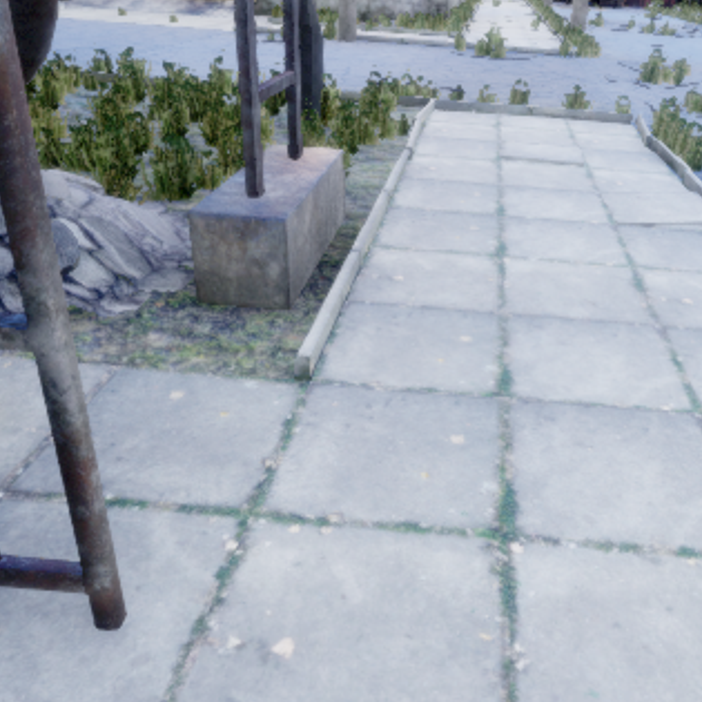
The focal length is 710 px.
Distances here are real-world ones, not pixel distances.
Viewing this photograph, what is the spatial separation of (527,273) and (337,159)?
1.70 m

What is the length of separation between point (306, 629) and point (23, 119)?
1.70 meters

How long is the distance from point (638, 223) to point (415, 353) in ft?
10.3

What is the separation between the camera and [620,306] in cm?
454

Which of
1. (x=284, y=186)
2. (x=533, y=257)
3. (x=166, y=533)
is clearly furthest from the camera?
(x=533, y=257)

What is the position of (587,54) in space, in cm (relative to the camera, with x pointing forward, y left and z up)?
(1751, -617, 774)

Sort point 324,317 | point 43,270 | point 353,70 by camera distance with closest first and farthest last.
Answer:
point 43,270 → point 324,317 → point 353,70

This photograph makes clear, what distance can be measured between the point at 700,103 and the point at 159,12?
18.2m

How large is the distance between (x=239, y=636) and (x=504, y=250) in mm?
3777

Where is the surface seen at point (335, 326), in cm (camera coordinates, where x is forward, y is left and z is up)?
(430, 7, 16)

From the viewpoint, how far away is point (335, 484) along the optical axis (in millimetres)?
3046

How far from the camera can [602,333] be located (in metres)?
4.21

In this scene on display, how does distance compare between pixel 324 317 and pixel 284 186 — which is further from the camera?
pixel 284 186

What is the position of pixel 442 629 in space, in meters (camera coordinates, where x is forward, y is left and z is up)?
(2.39, -0.32, -0.92)

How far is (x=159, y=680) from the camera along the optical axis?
229 cm

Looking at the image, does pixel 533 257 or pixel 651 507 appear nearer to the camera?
pixel 651 507

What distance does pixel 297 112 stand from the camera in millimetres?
5199

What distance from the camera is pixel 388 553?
106 inches

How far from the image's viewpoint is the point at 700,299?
4633mm

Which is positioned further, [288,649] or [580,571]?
[580,571]

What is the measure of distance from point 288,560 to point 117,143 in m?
5.55

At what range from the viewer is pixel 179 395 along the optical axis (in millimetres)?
3665

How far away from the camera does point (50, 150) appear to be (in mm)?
7149
